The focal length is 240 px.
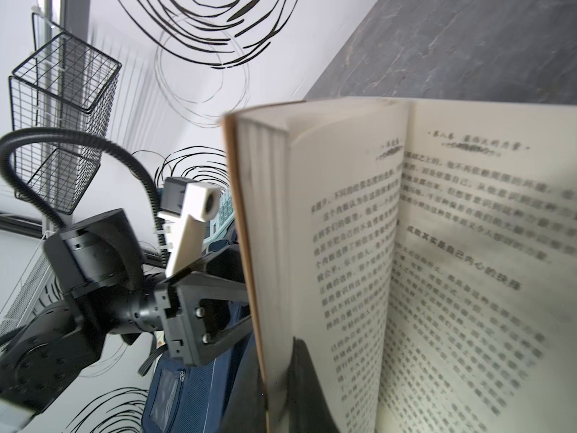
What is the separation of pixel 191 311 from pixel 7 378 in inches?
6.64

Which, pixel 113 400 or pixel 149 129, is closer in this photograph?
pixel 149 129

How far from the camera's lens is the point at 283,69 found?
48.5cm

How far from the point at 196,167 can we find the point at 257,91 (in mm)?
270

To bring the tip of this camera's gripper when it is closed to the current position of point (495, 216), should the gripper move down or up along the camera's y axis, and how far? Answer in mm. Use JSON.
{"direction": "up", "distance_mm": 50}

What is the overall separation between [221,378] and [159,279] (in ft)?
0.42

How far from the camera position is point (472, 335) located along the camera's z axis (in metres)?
0.13

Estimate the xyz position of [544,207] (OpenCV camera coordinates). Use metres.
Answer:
(0.098, -0.003, 0.098)

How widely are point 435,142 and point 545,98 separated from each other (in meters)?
0.12

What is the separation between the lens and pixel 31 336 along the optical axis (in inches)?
7.84

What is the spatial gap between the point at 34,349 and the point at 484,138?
0.34 metres

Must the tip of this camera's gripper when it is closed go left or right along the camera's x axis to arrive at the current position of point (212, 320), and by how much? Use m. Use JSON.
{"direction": "left", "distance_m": 0.058}

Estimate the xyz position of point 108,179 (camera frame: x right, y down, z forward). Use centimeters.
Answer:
(-52.7, -10.0, 67.7)

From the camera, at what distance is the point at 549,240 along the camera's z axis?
0.10 meters

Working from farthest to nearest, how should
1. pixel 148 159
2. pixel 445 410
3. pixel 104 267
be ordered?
pixel 148 159 → pixel 104 267 → pixel 445 410

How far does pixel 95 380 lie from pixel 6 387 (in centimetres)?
68.4

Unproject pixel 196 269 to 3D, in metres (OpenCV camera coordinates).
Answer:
(-0.087, 0.046, 0.224)

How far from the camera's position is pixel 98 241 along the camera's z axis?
0.708 feet

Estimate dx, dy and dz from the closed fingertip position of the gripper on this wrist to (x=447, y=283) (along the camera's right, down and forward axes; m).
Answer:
(0.088, -0.017, 0.035)

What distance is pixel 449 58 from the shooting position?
246 millimetres

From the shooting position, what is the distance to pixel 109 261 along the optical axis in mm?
223

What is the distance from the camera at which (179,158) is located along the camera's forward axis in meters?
0.64

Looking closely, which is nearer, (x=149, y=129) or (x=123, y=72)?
(x=123, y=72)

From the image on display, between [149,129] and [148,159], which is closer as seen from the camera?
[149,129]

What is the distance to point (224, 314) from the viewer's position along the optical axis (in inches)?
8.52

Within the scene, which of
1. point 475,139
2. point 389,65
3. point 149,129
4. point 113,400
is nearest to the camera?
point 475,139

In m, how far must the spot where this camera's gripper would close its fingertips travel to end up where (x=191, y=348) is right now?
0.13
